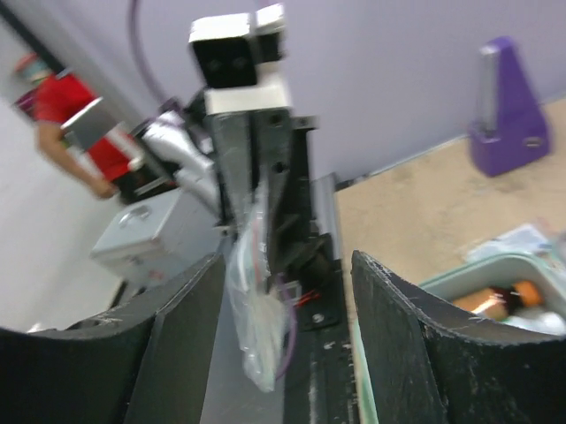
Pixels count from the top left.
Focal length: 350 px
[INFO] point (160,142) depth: 19.8 in
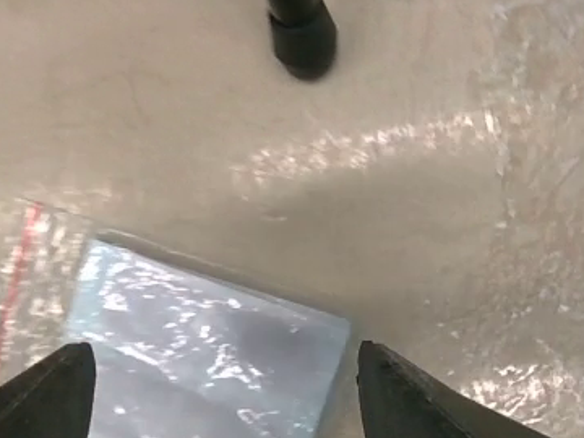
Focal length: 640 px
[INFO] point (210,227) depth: 8.1 in
